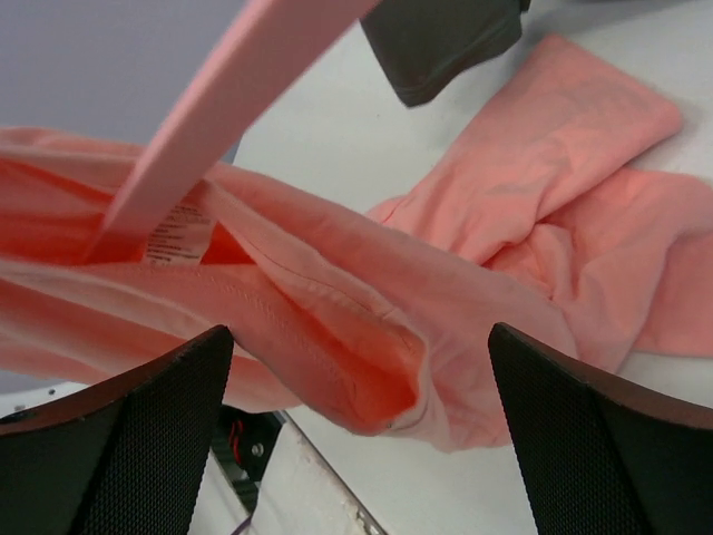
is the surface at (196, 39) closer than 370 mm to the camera No
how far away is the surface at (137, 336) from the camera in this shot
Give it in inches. Somewhere near 6.4 in.
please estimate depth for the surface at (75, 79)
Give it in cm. About 55.9 cm from the camera.
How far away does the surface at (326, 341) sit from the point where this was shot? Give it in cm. Maybe 16.3 cm.
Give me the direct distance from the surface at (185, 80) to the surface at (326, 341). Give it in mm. roughly 617 mm
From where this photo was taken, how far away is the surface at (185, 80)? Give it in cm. Approximately 63.5 cm.
